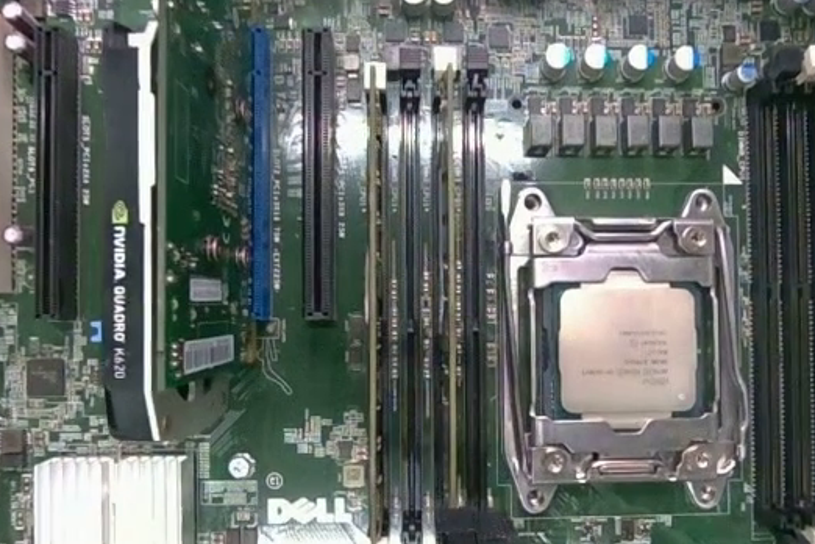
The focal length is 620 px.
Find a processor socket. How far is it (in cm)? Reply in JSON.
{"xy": [623, 340], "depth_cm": 19.2}
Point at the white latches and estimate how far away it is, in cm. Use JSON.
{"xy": [375, 72], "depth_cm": 17.7}
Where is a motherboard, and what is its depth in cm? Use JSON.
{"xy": [250, 433], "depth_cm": 19.5}
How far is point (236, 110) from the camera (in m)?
0.170
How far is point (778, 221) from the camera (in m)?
0.202
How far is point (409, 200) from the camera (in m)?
0.196
